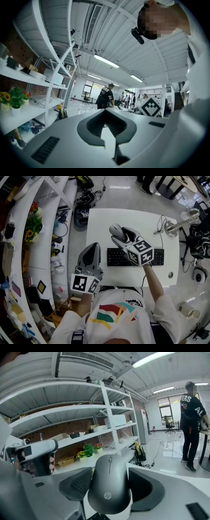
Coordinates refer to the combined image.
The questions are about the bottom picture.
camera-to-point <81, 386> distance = 80cm
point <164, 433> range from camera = 276cm
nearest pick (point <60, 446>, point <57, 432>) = Point <60, 446>
